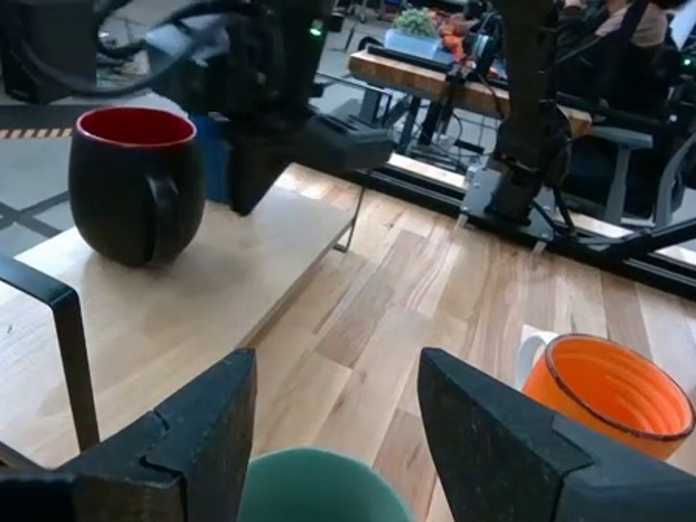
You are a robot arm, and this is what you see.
Q: Based on the image, is the dark mug at (134,165) more than 5 centimetres across? True or false?
A: true
Q: which direction in depth does the dark mug at (134,165) travel to get to the teal green ceramic mug at (323,511): farther from the camera or closer to it?
A: closer
Q: Which way, up or down in the image, would the dark mug at (134,165) have to slide to end up at the orange mug at (591,378)?
A: down
Q: Seen in the photo, is the dark mug at (134,165) positioned left or right of the orange mug at (591,378)?
A: left
Q: in this photo, which way does the teal green ceramic mug at (323,511) have to slide to end up at the orange mug at (591,378): right or left?
A: right
Q: In the frame, which way do you look from the orange mug at (591,378) to find the teal green ceramic mug at (323,511): down or up?
A: down
